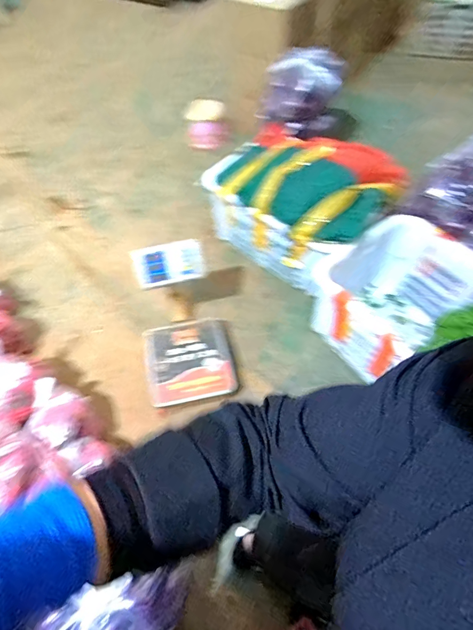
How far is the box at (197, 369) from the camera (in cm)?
136.3
